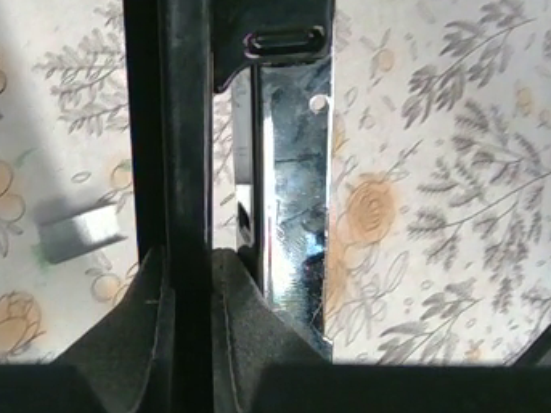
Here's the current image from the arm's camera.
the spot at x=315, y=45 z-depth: 11.2 cm
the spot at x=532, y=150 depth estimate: 36.4 cm
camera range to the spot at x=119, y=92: 22.5 cm
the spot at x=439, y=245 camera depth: 32.3 cm
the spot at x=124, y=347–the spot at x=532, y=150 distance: 31.7 cm
